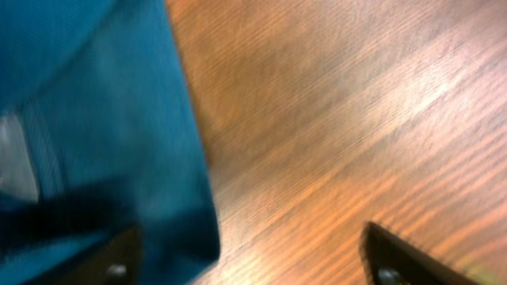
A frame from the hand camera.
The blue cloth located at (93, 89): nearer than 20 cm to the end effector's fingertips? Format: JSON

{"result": true}

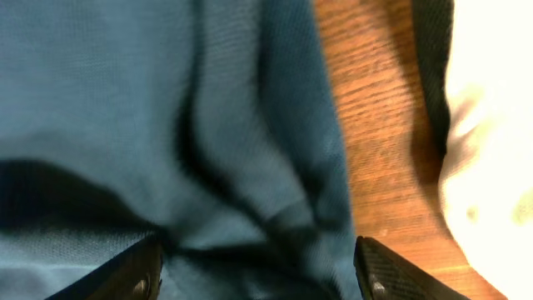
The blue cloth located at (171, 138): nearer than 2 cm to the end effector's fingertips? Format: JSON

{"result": false}

